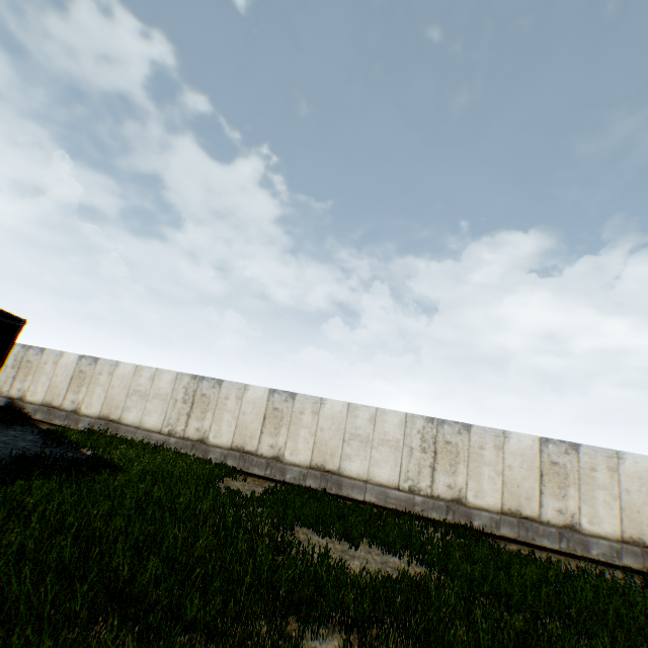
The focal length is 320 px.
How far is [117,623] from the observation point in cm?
425

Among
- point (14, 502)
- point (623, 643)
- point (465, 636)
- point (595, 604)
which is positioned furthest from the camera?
point (595, 604)

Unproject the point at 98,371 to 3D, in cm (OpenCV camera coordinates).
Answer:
(-1176, 246, 1691)

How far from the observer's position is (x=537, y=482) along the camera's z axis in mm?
11852

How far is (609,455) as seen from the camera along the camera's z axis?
38.3 ft

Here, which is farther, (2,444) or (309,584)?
(2,444)

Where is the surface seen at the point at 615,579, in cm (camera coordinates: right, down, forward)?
(782, 687, 870)

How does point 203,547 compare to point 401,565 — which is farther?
point 401,565

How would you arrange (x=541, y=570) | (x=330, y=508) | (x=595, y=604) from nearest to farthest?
(x=595, y=604), (x=541, y=570), (x=330, y=508)

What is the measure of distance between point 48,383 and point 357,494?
1708 cm

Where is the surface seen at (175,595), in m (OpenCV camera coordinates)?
(-2.16, 3.95, 4.71)

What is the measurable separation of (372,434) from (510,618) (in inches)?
300

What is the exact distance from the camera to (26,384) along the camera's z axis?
17.6 m

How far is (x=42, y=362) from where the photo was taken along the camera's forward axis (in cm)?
1778

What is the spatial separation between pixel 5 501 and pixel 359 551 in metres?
7.82

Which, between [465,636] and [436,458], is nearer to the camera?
[465,636]

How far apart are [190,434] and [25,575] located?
1063 cm

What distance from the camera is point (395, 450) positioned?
515 inches

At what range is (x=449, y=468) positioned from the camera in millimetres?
12531

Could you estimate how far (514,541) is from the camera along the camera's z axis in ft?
38.6

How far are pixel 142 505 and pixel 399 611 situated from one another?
613 centimetres

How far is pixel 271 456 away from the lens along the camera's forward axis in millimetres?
13969

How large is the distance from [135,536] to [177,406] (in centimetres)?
1018
